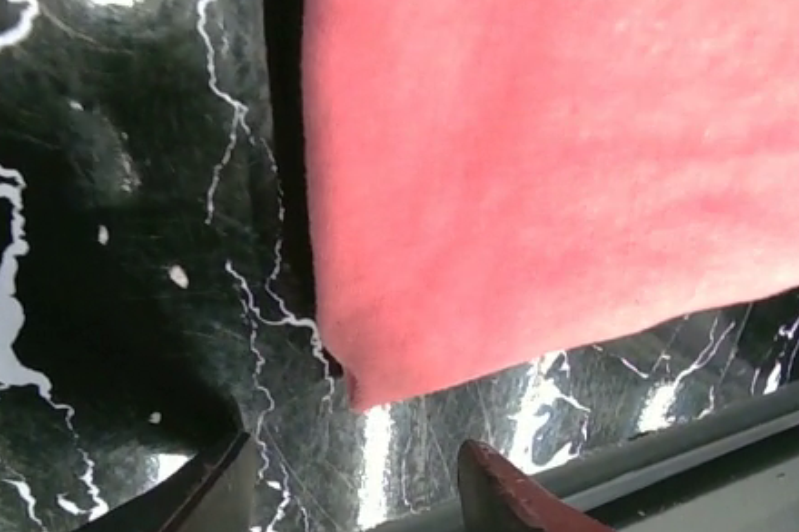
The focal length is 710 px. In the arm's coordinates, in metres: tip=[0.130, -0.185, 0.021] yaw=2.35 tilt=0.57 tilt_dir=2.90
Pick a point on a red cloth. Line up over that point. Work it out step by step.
Red cloth: pixel (585, 131)
Where the gripper would land: (324, 418)
Gap right in the picture ≈ 0.046 m
Gap up in the picture ≈ 0.063 m
Picture right, in the arm's axes = (cos(yaw), sin(yaw)) = (cos(2.35), sin(2.35)) = (-0.703, 0.711)
Picture up, in the arm's axes = (-sin(yaw), cos(yaw)) = (-0.711, -0.703)
Move = gap right * picture right + gap up * picture up = 0.046 * (-0.703, 0.711) + 0.063 * (-0.711, -0.703) = (-0.077, -0.012) m
Target = tip + move = (0.130, -0.185) + (-0.077, -0.012) = (0.053, -0.197) m
Distance to move = sqrt((-0.077)^2 + (-0.012)^2) = 0.078 m
Lined up already (within 0.02 m)? 0.078 >= 0.02, so no
